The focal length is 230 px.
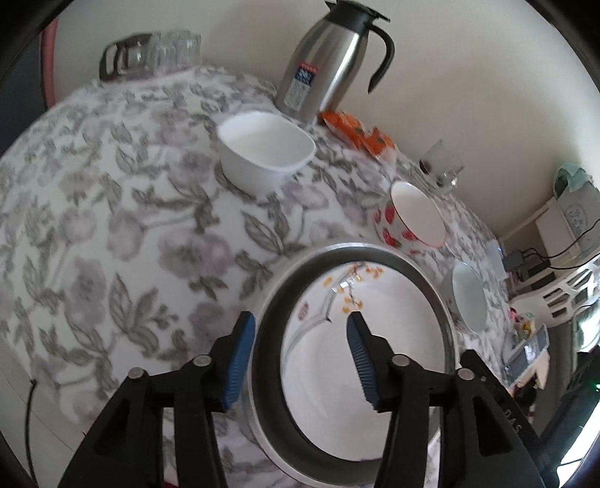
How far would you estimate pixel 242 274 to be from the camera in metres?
0.225

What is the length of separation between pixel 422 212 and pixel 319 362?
0.932 feet

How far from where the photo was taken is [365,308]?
0.714ft

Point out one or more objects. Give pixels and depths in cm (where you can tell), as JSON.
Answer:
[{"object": "pale blue bowl", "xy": [469, 297], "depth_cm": 30.6}, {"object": "small white bowl", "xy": [266, 150], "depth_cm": 29.5}, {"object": "steel thermos", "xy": [330, 60]}, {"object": "steel plate", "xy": [270, 432], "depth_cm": 12.0}, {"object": "strawberry bowl", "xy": [413, 222]}]

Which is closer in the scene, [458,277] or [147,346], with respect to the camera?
[147,346]

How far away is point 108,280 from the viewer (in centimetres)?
16.8

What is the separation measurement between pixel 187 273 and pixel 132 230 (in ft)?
0.270

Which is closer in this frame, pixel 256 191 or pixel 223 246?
pixel 223 246

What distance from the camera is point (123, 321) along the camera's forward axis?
160 millimetres

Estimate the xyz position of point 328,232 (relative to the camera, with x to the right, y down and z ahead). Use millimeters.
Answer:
(37, -32, 289)

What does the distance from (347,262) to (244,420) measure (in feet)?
0.564

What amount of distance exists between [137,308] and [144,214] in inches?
4.06

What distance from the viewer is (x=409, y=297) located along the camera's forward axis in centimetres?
22.1

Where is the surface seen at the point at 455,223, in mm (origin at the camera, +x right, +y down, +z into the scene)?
(367, -81, 448)

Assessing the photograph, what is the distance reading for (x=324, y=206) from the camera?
306mm

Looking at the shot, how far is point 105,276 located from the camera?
168mm

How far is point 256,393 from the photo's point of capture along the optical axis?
0.425 ft
